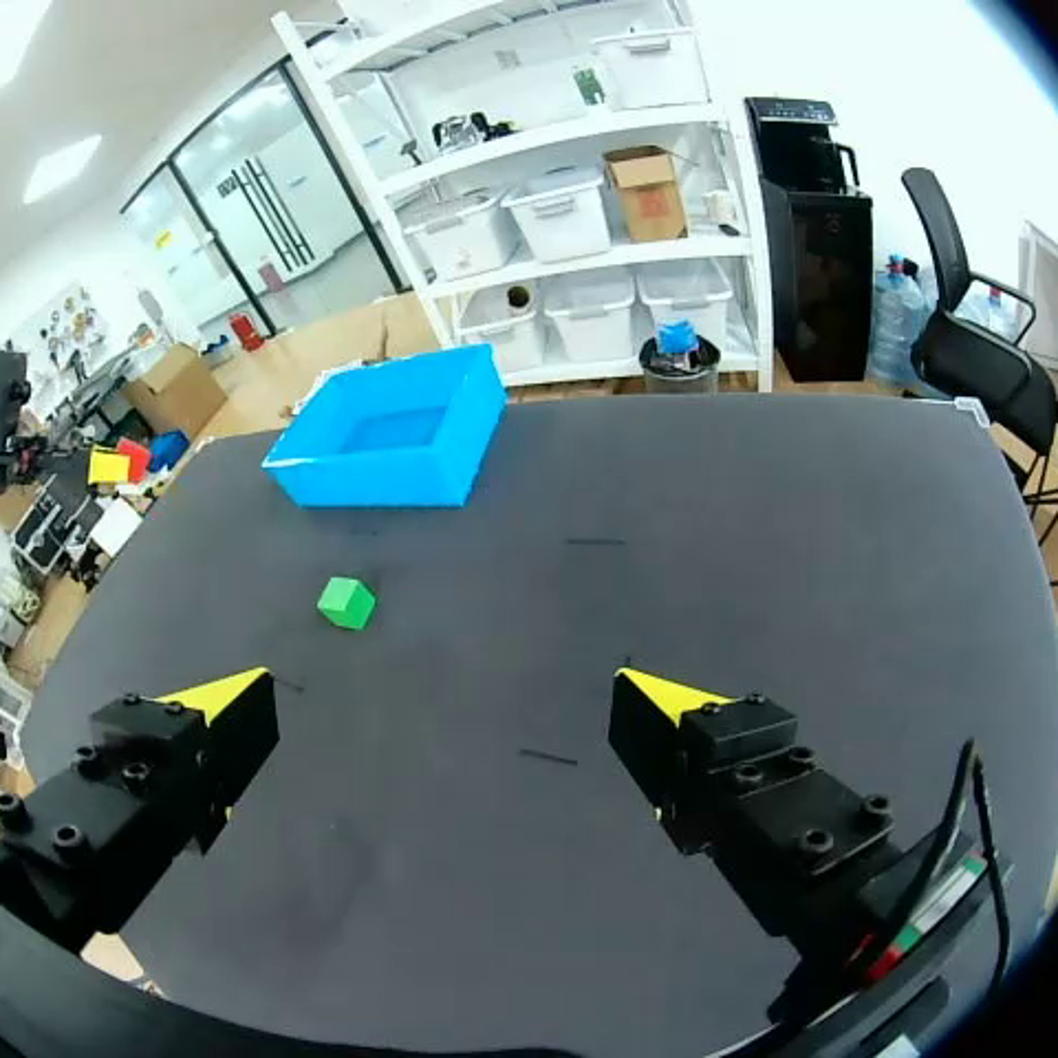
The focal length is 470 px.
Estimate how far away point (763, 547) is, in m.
0.275
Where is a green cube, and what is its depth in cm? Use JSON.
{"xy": [347, 602], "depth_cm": 35.1}
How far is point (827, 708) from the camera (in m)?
0.188
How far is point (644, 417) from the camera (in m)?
0.408
